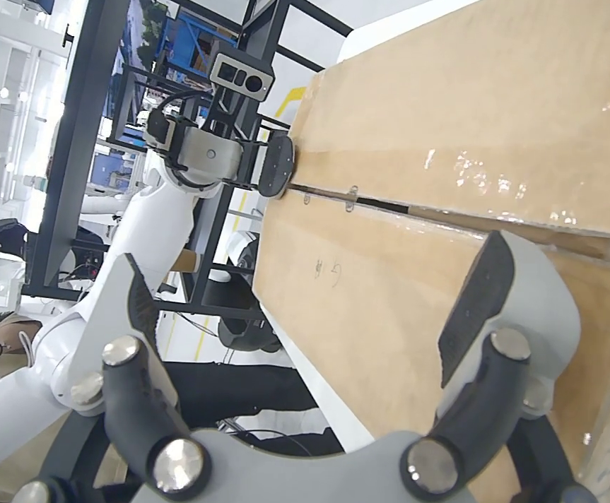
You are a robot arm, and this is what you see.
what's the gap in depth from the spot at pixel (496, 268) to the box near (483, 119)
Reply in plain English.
I'd say 6.2 centimeters.
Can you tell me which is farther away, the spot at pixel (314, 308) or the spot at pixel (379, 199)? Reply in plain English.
The spot at pixel (314, 308) sits farther back.
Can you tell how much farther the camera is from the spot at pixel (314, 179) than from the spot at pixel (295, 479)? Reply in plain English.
Around 23.0 centimeters, I think.
